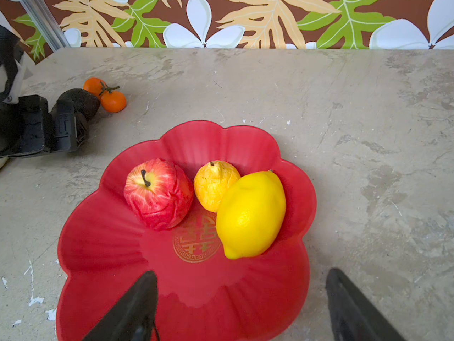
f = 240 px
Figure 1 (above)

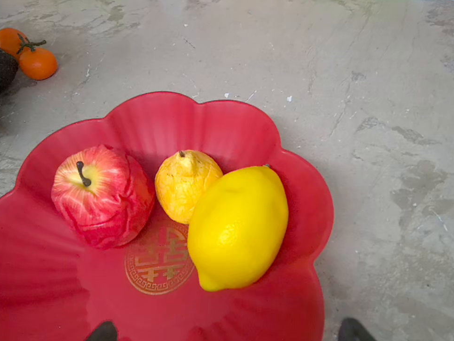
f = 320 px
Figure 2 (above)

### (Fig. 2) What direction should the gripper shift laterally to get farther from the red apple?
right

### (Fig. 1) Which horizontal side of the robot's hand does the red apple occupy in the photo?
left

